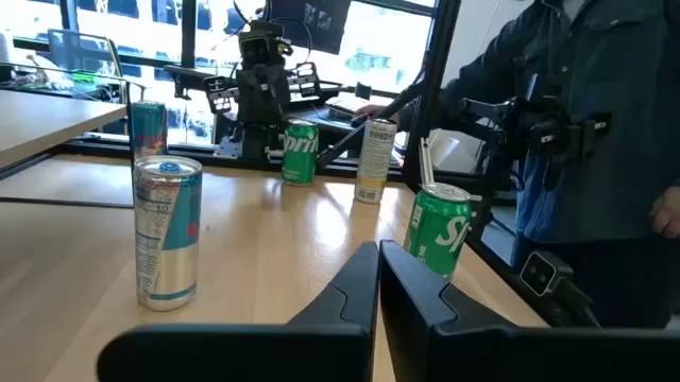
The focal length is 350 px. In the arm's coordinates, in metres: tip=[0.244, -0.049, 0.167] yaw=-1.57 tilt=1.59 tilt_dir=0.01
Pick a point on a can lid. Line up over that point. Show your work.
Can lid: at (440, 190)
Spot straight below the gripper: below the image
Offset right in the image ≈ 0.106 m
Offset up in the image ≈ 0.268 m
Image right, in the arm's axes = (cos(yaw), sin(yaw)) = (cos(-1.57), sin(-1.57)) = (0.001, -1.000)
Image up, in the arm's axes = (-sin(yaw), cos(yaw)) = (1.000, 0.001)
Move = offset right × image right + offset up × image up = 0.106 × (0.001, -1.000) + 0.268 × (1.000, 0.001) = (0.268, -0.106) m
New position = tip + move = (0.244, -0.049) + (0.268, -0.106) = (0.512, -0.155) m
Distance to move = √(0.268² + (-0.106)²) = 0.288 m
Lined up before moving (within 0.02 m)? 0.288 ≥ 0.02, so no
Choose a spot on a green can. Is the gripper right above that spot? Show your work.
Green can: at (440, 221)
Spot straight below the gripper: below the image
Offset right in the image ≈ 0.106 m
Offset up in the image ≈ 0.240 m
Image right, in the arm's axes = (cos(yaw), sin(yaw)) = (cos(-1.57), sin(-1.57)) = (0.001, -1.000)
Image up, in the arm's axes = (-sin(yaw), cos(yaw)) = (1.000, 0.001)
Move = offset right × image right + offset up × image up = 0.106 × (0.001, -1.000) + 0.240 × (1.000, 0.001) = (0.240, -0.106) m
New position = tip + move = (0.244, -0.049) + (0.240, -0.106) = (0.484, -0.155) m
Distance to move = √(0.240² + (-0.106)²) = 0.262 m
Lined up (within 0.02 m)? 0.262 ≥ 0.02, so no
